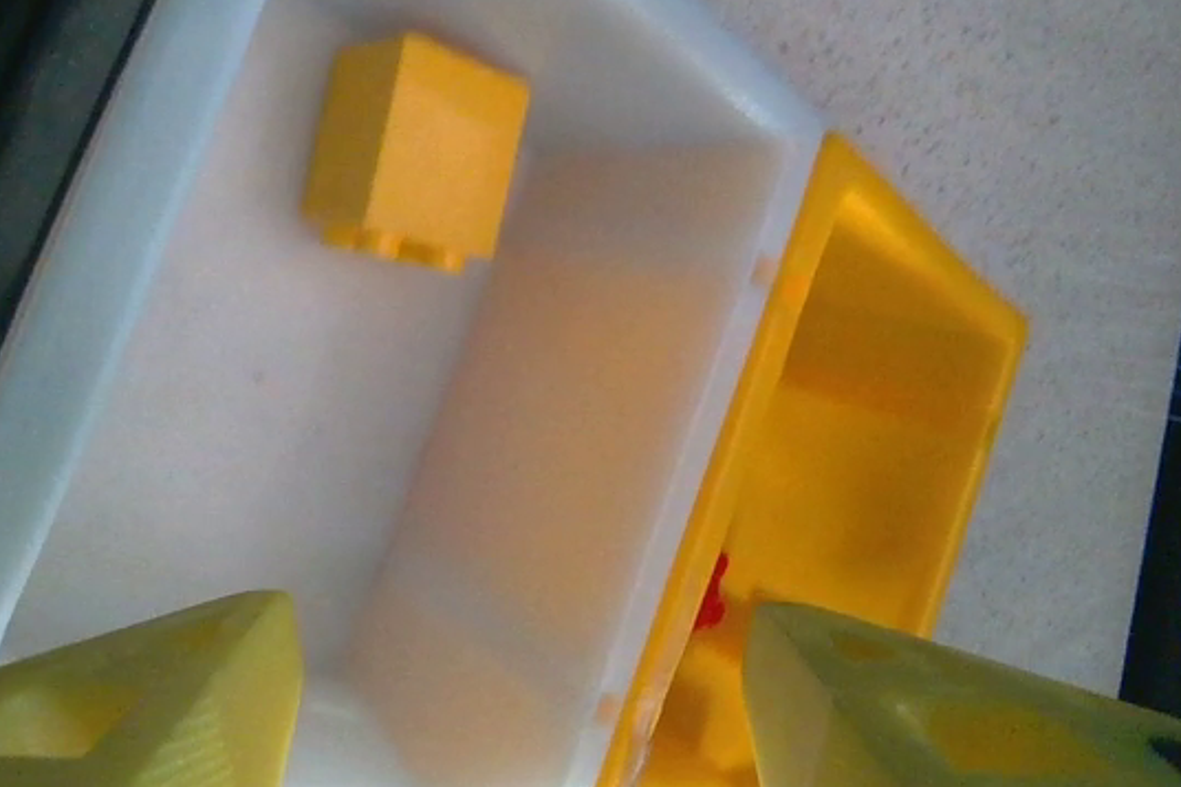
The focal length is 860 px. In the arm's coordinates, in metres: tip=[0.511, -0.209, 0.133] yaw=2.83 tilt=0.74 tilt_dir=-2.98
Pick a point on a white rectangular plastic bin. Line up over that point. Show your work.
White rectangular plastic bin: pixel (232, 404)
Spot straight below the gripper: (188, 422)
Offset right in the image ≈ 0.010 m
Offset up in the image ≈ 0.003 m
Image right, in the arm's axes = (cos(yaw), sin(yaw)) = (cos(2.83), sin(2.83)) = (-0.952, 0.307)
Image up, in the arm's axes = (-sin(yaw), cos(yaw)) = (-0.307, -0.952)
Move = offset right · image right + offset up · image up = 0.010 · (-0.952, 0.307) + 0.003 · (-0.307, -0.952) = (-0.010, 0.000) m
New position = tip + move = (0.511, -0.209) + (-0.010, 0.000) = (0.501, -0.209) m
Length of the move = √((-0.010)² + 0.000²) = 0.010 m
Lined up before moving (within 0.02 m)? 0.010 < 0.02, so yes
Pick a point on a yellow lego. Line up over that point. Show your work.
Yellow lego: pixel (424, 120)
Spot straight below the gripper: (188, 422)
Offset right in the image ≈ 0.038 m
Offset up in the image ≈ 0.062 m
Image right, in the arm's axes = (cos(yaw), sin(yaw)) = (cos(2.83), sin(2.83)) = (-0.952, 0.307)
Image up, in the arm's axes = (-sin(yaw), cos(yaw)) = (-0.307, -0.952)
Move = offset right · image right + offset up · image up = 0.038 · (-0.952, 0.307) + 0.062 · (-0.307, -0.952) = (-0.055, -0.047) m
New position = tip + move = (0.511, -0.209) + (-0.055, -0.047) = (0.456, -0.256) m
Length of the move = √((-0.055)² + (-0.047)²) = 0.072 m
Lined up before moving (within 0.02 m)? 0.072 ≥ 0.02, so no
